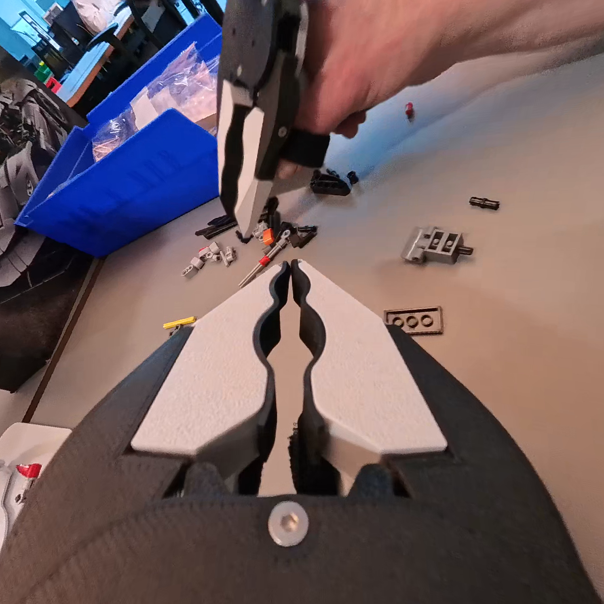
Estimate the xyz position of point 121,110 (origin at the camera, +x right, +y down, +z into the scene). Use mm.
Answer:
(-271, -286, 474)

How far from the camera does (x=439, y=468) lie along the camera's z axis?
0.06 m

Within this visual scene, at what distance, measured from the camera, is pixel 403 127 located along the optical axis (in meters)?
0.27

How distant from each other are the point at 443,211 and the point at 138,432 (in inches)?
8.41

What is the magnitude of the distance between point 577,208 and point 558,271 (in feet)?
0.13

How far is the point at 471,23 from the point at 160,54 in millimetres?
395

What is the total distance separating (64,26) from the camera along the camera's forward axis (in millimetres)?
2896

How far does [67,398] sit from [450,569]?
0.40m

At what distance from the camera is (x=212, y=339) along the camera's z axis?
89 millimetres

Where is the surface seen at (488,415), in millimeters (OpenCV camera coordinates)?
(40, 24, 71)

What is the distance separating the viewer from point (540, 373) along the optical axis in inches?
6.00

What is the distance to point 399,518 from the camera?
0.05m

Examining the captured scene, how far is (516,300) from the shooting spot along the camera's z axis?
17.1 cm

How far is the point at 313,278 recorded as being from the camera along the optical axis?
0.383 feet

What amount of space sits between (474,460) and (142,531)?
0.06m

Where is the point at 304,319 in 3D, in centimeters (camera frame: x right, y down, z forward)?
(0.1, 0.6, 10.8)

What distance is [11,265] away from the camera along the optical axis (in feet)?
1.26
